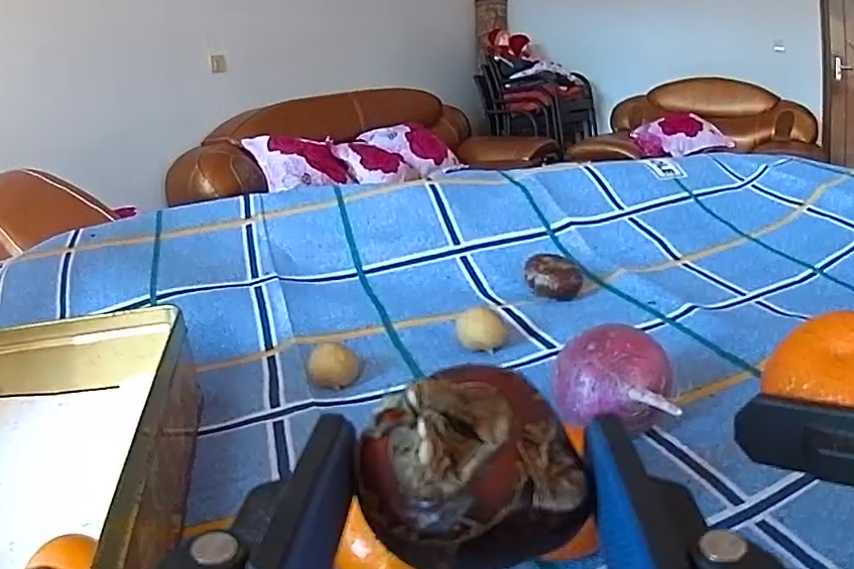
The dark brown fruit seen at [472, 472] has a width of 4.0 cm.
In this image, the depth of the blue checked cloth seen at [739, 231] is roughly 49.5 cm.
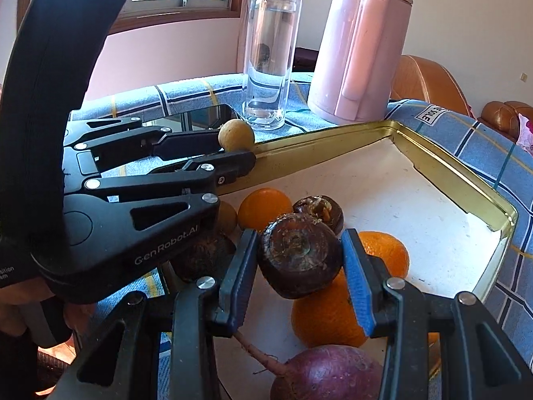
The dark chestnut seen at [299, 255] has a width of 3.9 cm.
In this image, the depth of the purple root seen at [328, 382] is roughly 6.4 cm.
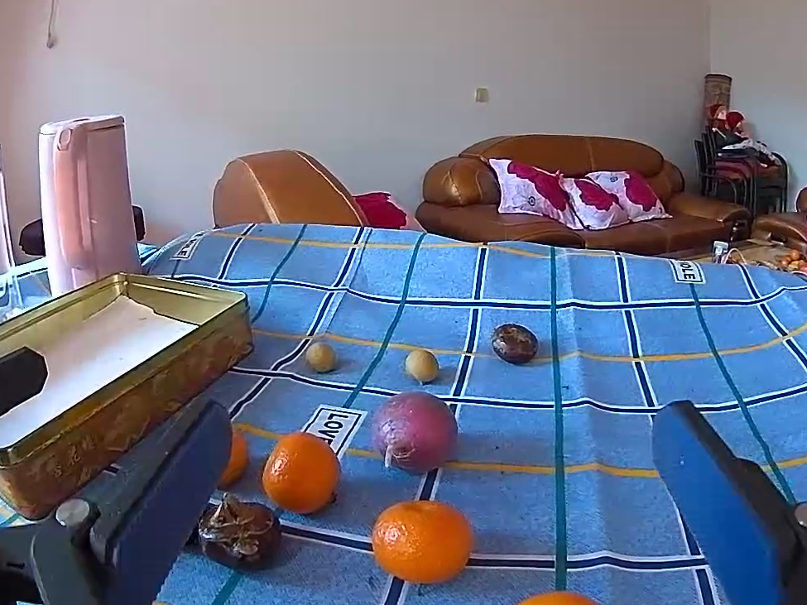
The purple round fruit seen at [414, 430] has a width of 5.0 cm.
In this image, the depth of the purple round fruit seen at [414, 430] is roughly 27.8 cm.
